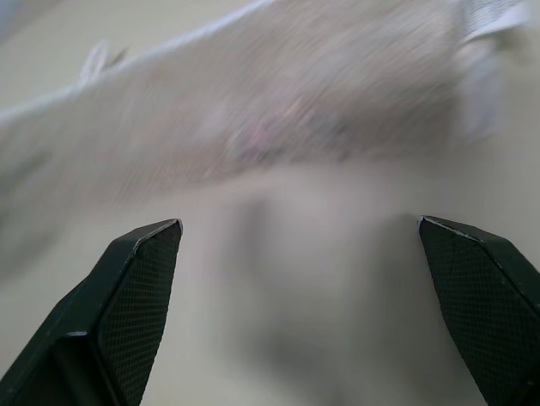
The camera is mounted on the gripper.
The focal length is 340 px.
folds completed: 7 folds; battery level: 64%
Find which of the surface at (299, 316) and the surface at (266, 139) lies farther from the camera.
surface at (266, 139)

How far back from the lens is the surface at (317, 107)? Use cm. Leave out the unit.
12.5

what depth is the surface at (302, 112) at
Use cm. Leave out the unit.
12.8

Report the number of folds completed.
7 folds have been completed.

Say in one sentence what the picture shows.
The picture shows a gripper's two dark fingers open over a pale surface, with a blurry beige cloth lying ahead of them.

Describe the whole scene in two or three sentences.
A blurry, beige fabric item that looks like a towel lies across a pale, plain surface, with a white tag at its right end and a small loop along its upper edge. Two dark gripper fingers with textured inner faces reach in from the lower left and lower right. Soft shadows fall on the surface between and around them.

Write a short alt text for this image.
Open dark gripper fingers facing a blurred beige cloth on a pale surface.

Can you tell me which is farther away, the surface at (150, 91) or the towel at (281, 118)?
surface at (150, 91)

